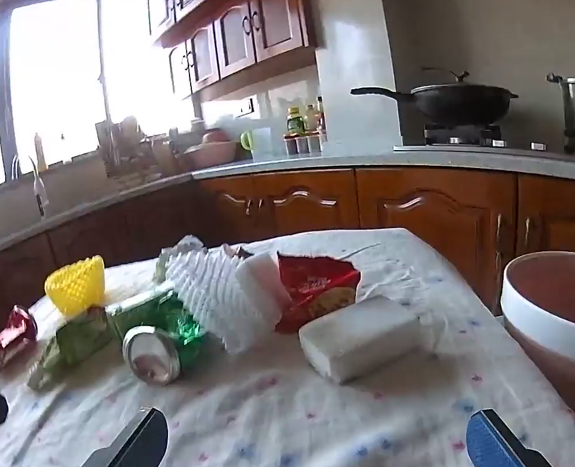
Prompt: farther from camera: the surface at column 18, row 277 than the surface at column 117, row 83?
Response: Nope

Prompt: camera to the surface at column 76, row 46 distance pls
Give it in m.
Response: Roughly 1.72 m

Prompt: Depth reading at the surface at column 232, row 150 in m?
Response: Roughly 2.07 m

Prompt: what is distance of the surface at column 167, row 50 to the camera
Give it in m.
Response: Roughly 2.00 m

Prompt: Roughly how far is the surface at column 117, row 83 from the surface at column 185, row 232 in the actual scene in m?
Response: Roughly 1.18 m

